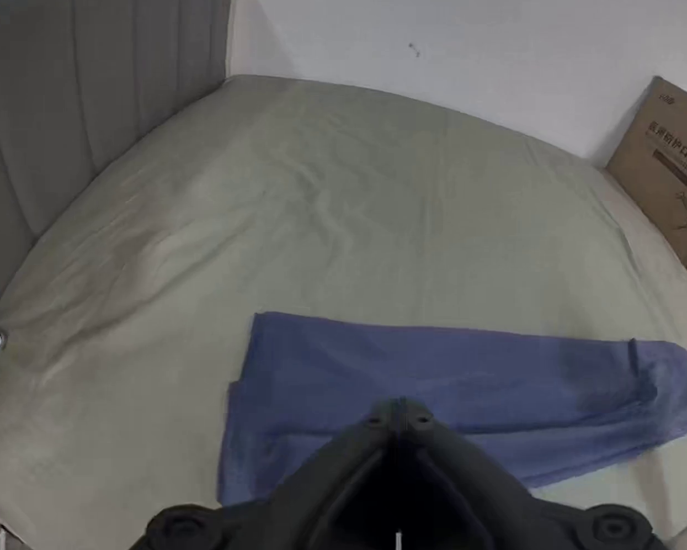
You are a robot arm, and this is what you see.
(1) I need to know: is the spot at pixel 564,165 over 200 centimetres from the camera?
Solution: nope
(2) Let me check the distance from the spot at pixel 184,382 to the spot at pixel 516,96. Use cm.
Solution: 115.5
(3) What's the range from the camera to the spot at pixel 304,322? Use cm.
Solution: 29.9
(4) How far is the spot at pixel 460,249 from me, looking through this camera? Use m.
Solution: 0.404
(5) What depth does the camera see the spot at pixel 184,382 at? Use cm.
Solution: 24.2
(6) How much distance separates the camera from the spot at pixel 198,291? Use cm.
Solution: 30.7
